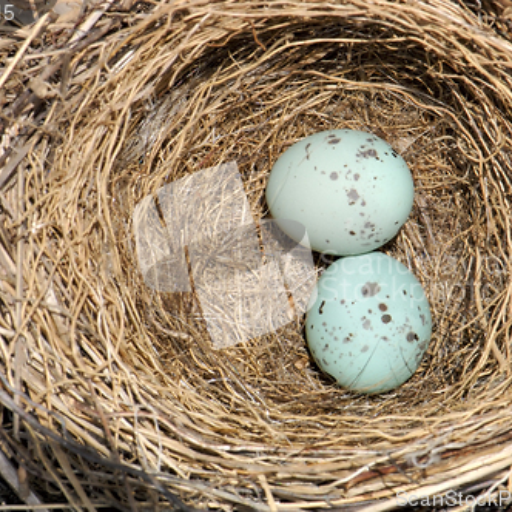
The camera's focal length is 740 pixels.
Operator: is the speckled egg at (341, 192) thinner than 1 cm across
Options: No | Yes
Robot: No
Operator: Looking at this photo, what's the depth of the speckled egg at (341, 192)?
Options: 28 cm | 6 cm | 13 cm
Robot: 13 cm
